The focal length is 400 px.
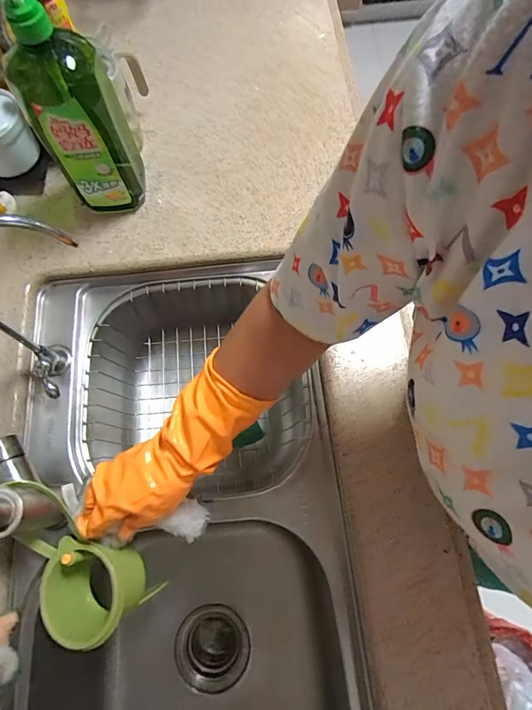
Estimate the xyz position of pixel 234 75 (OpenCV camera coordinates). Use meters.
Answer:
(-0.052, -0.461, 0.645)

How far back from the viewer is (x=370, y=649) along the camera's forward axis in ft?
1.381

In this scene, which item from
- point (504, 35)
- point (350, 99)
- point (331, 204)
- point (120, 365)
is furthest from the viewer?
point (350, 99)

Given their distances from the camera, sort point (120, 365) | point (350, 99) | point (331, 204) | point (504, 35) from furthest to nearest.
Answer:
point (350, 99) > point (120, 365) > point (331, 204) > point (504, 35)

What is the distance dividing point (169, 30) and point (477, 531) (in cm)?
83.8

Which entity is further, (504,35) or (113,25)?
(113,25)

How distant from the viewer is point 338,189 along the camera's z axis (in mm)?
244

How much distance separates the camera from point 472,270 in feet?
0.636

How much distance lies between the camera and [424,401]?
0.778 feet

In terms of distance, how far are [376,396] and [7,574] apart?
464 mm

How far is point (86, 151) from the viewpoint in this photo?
45.6cm

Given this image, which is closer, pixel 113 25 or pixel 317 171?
pixel 317 171

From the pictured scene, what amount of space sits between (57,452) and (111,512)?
0.140 m

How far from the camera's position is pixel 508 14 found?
0.136 m

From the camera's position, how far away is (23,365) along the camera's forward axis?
51.0cm

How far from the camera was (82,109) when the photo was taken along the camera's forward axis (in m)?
0.409

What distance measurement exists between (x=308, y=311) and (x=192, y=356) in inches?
13.87

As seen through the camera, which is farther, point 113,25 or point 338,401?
point 113,25

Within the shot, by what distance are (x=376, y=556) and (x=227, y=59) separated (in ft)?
2.511

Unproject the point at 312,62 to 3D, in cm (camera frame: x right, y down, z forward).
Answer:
(7.9, -49.8, 66.7)

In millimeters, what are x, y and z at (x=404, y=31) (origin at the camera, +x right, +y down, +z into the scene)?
(606, -1417, 1713)

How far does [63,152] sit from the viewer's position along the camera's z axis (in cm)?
45.1

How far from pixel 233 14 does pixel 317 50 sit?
185 millimetres
